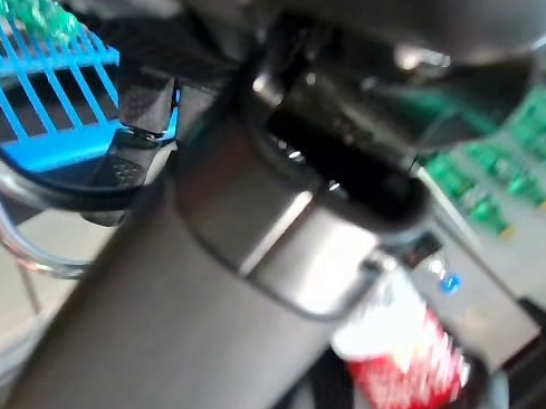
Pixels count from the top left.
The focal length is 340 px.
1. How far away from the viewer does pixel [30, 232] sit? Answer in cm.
That's 73cm.
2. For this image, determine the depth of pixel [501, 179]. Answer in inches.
Looks like 29in.
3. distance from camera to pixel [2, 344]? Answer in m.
It's about 0.43m away.
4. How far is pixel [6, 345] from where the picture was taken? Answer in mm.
Roughly 426mm from the viewpoint.
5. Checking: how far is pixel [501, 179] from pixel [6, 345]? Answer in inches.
Looks like 37in.
